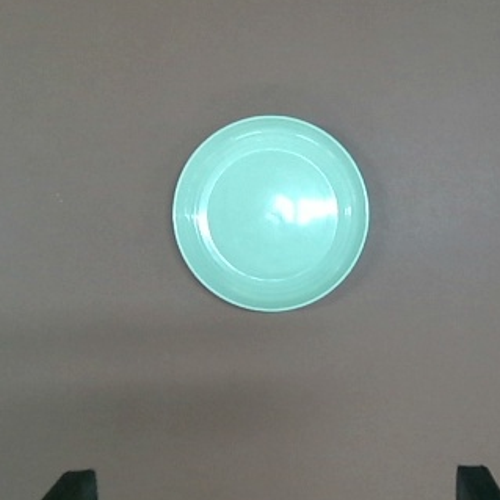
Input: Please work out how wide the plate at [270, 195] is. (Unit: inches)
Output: 7.8
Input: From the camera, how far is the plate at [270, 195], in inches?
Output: 25.0
